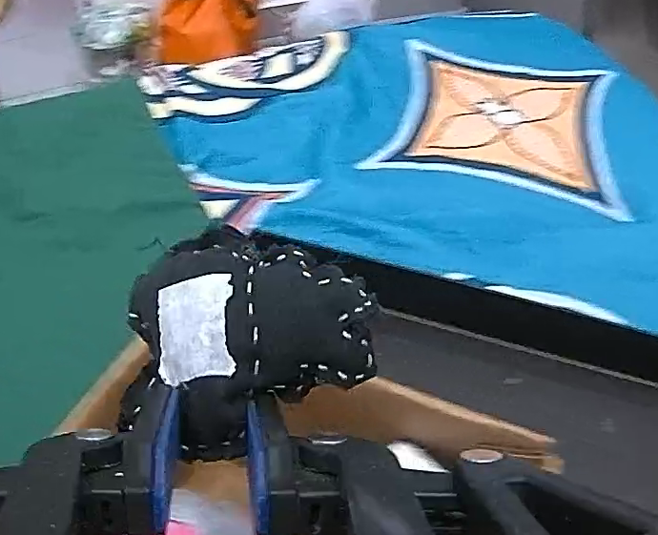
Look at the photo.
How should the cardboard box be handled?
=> Gently, without crushing its sides
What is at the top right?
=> It is a blue cloth with an orange diamond-shaped floral pattern.
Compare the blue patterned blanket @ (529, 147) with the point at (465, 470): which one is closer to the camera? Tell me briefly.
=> The point at (465, 470) sits closer.
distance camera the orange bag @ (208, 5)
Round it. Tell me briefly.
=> 1.28 meters, roughly.
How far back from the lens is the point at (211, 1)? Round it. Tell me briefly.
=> About 1.28 meters from the camera.
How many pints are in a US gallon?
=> There are 8 pints in a US gallon.
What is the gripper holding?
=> A black stuffed cloth item with white stitching
